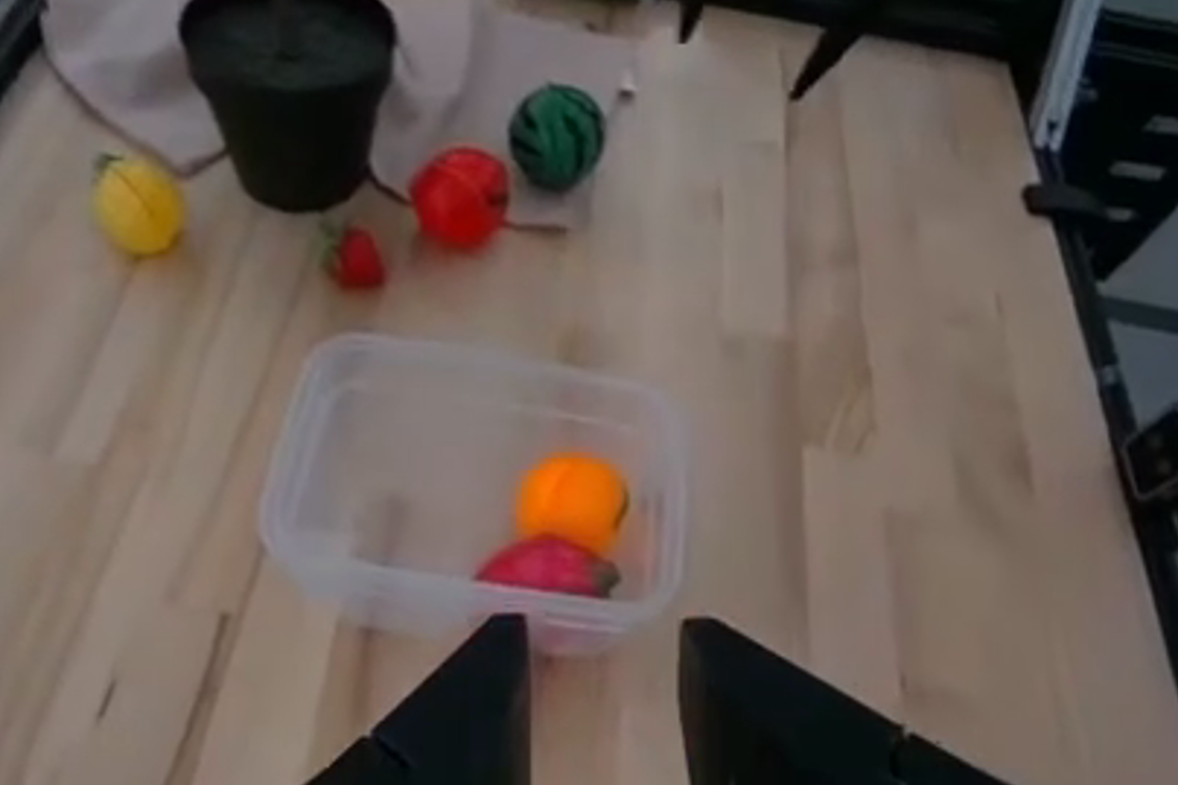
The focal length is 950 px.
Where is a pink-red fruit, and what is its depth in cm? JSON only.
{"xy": [546, 570], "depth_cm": 41.8}
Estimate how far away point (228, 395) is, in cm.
51.2
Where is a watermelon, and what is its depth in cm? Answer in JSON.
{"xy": [561, 129], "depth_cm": 58.0}
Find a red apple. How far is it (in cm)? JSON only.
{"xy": [456, 196], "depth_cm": 55.2}
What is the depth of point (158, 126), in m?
0.606
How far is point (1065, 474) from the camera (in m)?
0.557
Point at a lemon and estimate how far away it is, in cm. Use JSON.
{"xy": [138, 199], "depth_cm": 52.9}
